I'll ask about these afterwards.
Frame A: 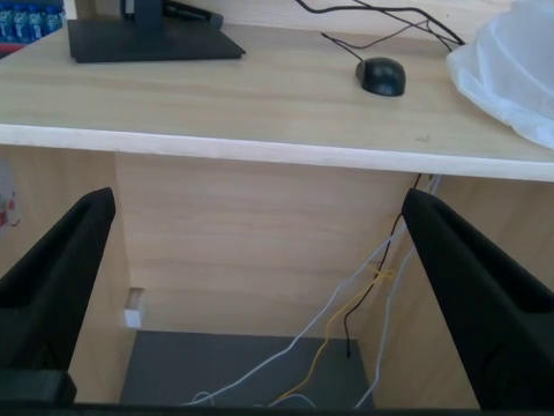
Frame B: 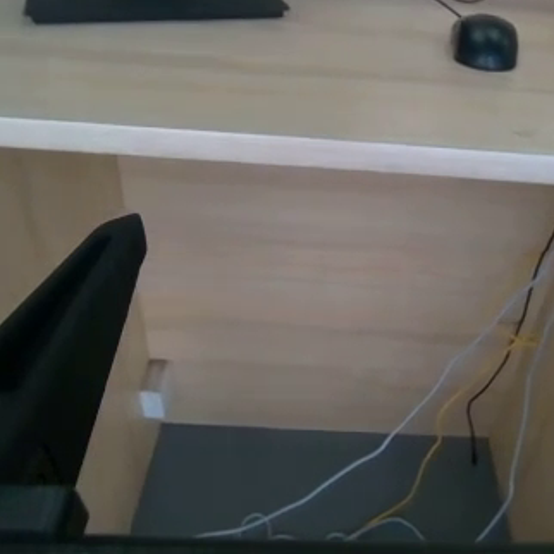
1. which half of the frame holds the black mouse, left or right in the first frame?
right
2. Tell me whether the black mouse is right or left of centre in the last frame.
right
